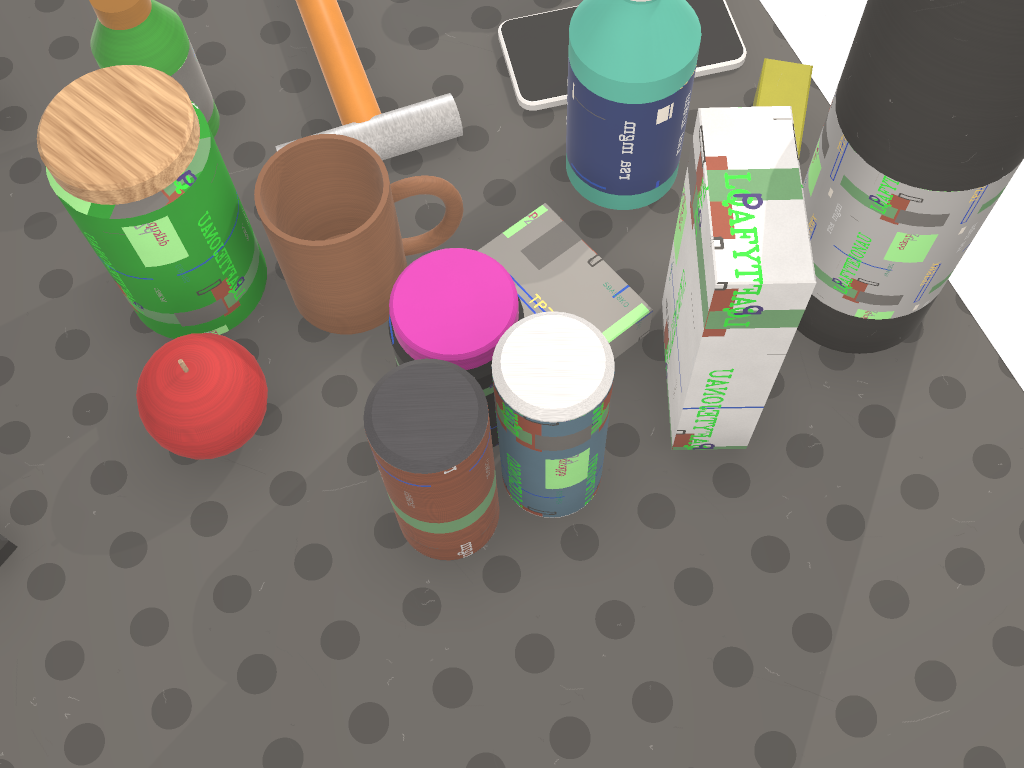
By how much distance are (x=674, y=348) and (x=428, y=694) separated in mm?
215

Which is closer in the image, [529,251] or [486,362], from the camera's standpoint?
[486,362]

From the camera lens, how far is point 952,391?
0.619 metres

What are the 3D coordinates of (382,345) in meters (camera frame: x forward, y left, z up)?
(0.641, 0.073, 0.022)

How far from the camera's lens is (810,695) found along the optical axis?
55.2 cm

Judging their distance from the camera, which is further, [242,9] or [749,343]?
[242,9]

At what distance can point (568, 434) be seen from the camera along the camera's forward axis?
1.611 ft

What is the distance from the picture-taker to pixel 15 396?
0.634 metres

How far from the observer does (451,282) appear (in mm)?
526

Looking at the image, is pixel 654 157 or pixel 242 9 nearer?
pixel 654 157

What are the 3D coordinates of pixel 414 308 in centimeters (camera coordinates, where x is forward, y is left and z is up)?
(52.1, 4.5, 3.5)

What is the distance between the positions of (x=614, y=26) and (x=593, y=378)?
0.638 ft

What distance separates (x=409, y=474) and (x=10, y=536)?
25.9cm

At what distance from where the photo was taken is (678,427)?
0.580 metres

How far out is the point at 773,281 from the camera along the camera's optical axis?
1.475 feet

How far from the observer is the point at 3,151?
0.707 metres

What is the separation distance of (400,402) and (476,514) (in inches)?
3.35
